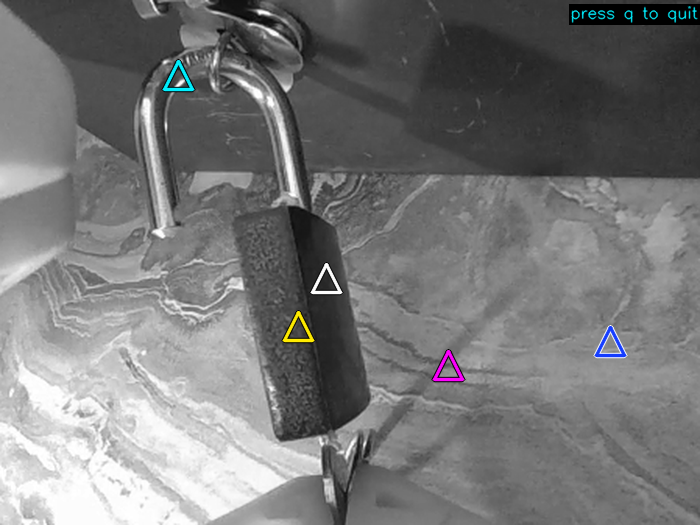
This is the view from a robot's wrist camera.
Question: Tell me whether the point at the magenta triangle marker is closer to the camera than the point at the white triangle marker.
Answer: no

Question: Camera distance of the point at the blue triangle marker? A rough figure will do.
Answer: 9cm

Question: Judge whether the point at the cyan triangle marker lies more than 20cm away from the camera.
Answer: no

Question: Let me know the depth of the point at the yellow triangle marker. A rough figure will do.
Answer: 7cm

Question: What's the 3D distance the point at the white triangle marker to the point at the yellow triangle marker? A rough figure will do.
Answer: 1cm

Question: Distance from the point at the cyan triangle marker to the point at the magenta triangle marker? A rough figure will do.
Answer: 6cm

